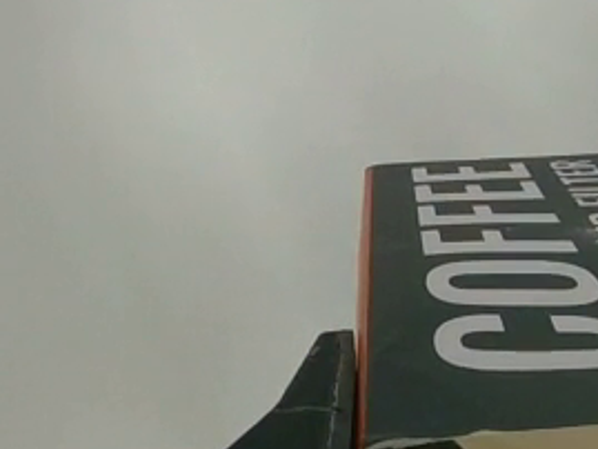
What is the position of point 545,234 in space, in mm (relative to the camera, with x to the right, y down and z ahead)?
(47, 2, 163)

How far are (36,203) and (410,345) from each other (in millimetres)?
396

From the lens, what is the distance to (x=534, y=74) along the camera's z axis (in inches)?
16.63

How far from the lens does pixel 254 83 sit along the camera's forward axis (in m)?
0.46

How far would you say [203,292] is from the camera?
452mm

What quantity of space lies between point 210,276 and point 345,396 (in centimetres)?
34.4

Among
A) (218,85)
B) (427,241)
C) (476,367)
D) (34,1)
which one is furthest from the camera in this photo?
(34,1)

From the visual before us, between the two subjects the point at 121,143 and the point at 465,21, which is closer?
the point at 465,21

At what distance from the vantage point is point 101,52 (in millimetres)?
481

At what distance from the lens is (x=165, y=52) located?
471mm

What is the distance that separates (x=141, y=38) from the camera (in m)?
0.48

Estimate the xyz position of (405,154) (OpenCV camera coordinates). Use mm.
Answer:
(54, -35, 434)

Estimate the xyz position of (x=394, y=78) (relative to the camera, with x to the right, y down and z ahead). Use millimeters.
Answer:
(49, -73, 440)

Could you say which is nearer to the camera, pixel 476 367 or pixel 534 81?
pixel 476 367

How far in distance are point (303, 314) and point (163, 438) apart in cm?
9.8

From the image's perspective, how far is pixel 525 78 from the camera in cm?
42.3

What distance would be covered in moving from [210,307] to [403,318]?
330 mm

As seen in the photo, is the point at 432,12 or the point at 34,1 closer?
the point at 432,12

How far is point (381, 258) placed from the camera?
15.5 cm

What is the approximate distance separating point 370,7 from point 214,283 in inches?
6.39

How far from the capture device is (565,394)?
10.2 cm

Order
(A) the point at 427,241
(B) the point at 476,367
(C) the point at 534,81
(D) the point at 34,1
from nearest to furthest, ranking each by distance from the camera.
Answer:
(B) the point at 476,367
(A) the point at 427,241
(C) the point at 534,81
(D) the point at 34,1

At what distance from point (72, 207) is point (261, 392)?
14.4cm
